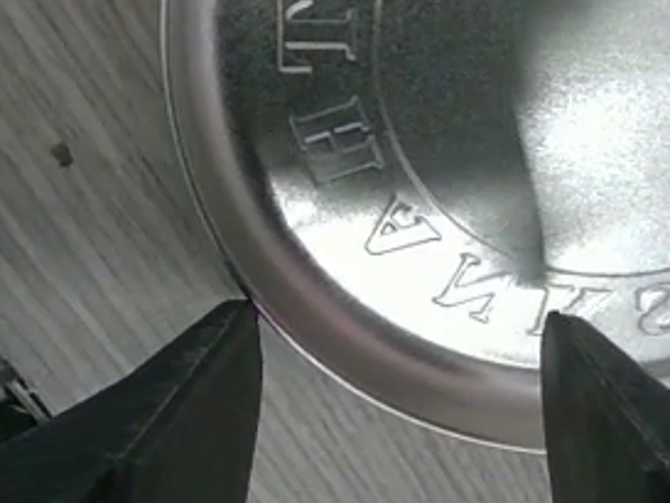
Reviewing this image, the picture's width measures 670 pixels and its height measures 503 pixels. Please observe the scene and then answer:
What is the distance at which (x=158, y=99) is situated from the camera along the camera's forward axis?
0.139m

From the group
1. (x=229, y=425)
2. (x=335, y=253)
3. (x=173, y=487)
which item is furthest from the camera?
(x=335, y=253)

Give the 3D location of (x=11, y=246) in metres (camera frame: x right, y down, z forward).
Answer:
(-0.050, -0.001, 0.152)

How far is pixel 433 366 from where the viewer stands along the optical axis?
167mm

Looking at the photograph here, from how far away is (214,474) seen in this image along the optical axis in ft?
0.386

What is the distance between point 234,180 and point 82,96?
25mm

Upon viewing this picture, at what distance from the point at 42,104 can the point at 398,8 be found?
0.052 meters

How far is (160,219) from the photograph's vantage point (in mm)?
150

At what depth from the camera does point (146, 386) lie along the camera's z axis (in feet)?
0.360

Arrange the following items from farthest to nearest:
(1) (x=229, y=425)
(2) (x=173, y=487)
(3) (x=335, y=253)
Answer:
(3) (x=335, y=253) > (1) (x=229, y=425) > (2) (x=173, y=487)

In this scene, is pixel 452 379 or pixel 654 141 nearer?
pixel 654 141

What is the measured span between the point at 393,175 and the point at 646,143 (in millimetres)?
39

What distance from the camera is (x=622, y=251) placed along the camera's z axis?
0.155 m

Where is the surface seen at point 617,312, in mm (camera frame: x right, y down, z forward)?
(48, 10, 162)

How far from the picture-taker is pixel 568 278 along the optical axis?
15.8 centimetres

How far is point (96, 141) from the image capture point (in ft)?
0.467

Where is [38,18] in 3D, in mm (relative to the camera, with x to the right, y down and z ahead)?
(-40, -32, 132)

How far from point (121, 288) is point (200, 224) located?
0.018 metres

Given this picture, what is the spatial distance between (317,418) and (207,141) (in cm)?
5.7

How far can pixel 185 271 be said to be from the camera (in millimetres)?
155

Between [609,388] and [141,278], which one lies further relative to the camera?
[141,278]

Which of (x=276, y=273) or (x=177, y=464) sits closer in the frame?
(x=177, y=464)

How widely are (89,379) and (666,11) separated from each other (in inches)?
4.32
